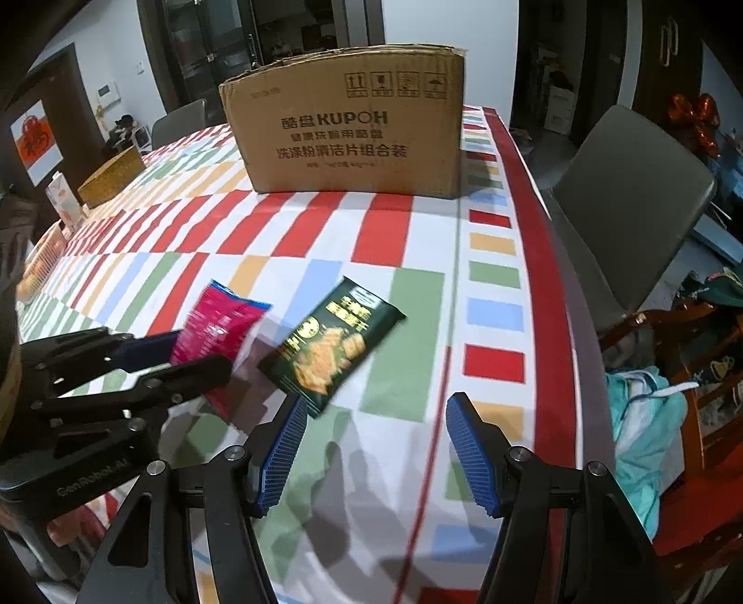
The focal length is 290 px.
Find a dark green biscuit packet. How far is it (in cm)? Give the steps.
Position in the image: (329, 344)
Opposite edges: (286, 392), (373, 294)
Size in the image = √((373 − 286)² + (392 − 294)²) = 131 px
Real size ≈ 8.2 cm
Distance = focal length × real size / size in the image = 290 × 8.2 / 131 = 18.2 cm
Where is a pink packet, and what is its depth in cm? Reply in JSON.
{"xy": [218, 325], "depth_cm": 13.4}
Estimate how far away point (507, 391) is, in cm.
15.4
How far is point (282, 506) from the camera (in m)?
0.126
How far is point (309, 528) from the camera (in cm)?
11.9
